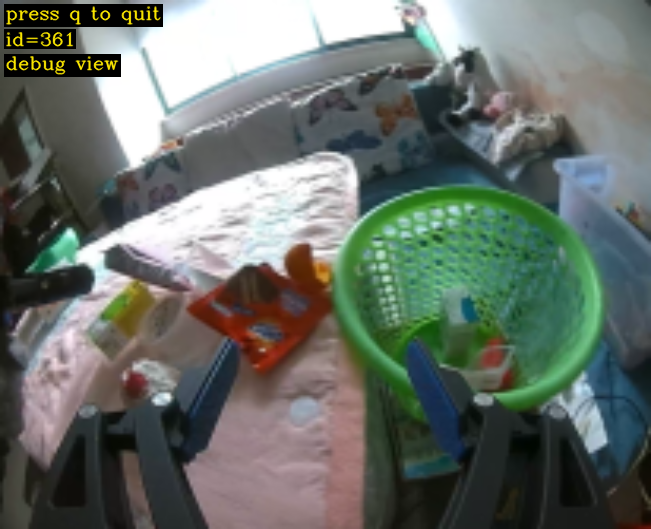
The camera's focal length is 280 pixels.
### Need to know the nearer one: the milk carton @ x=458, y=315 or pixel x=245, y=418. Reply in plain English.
Looking at the milk carton @ x=458, y=315 and pixel x=245, y=418, what sits nearer the lens is pixel x=245, y=418.

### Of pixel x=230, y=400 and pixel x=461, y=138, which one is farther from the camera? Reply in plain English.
From the camera's viewpoint, the farther of pixel x=461, y=138 and pixel x=230, y=400 is pixel x=461, y=138.

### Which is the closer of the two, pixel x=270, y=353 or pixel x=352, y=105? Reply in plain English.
In this photo, of pixel x=270, y=353 and pixel x=352, y=105, the one closer to the camera is pixel x=270, y=353.

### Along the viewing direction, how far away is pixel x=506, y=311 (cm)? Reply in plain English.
The scene depth at pixel x=506, y=311 is 35.2 cm.

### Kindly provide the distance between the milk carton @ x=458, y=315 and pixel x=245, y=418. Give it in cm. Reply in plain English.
The actual distance between the milk carton @ x=458, y=315 and pixel x=245, y=418 is close to 28.9 cm.

